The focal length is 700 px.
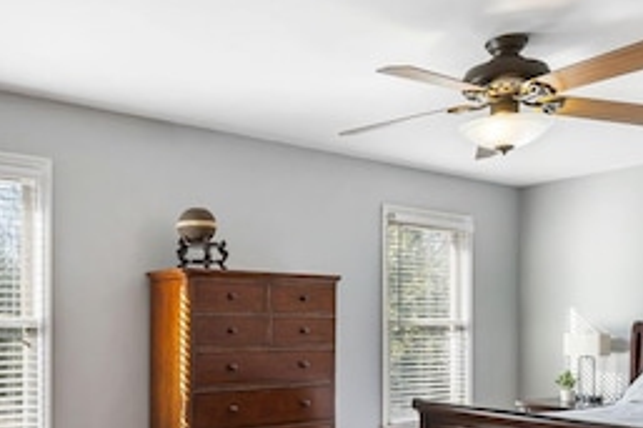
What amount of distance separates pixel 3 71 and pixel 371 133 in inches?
87.0

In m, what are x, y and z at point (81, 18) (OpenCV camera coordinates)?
(-0.96, -0.76, 2.83)

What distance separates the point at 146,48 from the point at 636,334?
13.5 feet

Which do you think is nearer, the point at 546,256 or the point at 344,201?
the point at 344,201

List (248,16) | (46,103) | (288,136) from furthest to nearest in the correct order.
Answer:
(288,136)
(46,103)
(248,16)

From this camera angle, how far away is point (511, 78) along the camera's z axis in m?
2.97

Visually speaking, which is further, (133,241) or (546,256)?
(546,256)

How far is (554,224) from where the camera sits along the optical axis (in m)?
6.14

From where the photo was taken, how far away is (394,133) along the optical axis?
4.63 m

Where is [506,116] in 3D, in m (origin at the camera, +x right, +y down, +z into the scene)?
(0.72, -0.37, 3.05)

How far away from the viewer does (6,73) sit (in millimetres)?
3349

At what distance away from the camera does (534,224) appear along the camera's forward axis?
628 centimetres

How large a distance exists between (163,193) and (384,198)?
1.83 metres

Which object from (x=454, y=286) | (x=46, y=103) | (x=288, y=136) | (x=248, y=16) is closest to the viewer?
(x=248, y=16)

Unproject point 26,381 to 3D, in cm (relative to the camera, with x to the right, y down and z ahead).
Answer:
(-155, 87, 343)

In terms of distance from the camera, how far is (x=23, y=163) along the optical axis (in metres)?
3.56

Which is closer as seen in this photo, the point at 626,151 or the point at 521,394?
the point at 626,151

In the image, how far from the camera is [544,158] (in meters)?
5.36

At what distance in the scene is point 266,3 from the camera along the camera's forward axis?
2800 millimetres

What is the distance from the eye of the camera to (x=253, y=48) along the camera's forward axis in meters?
3.21

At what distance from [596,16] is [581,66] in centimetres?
44

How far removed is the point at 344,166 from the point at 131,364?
2.12 meters

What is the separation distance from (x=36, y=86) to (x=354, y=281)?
2.52 m
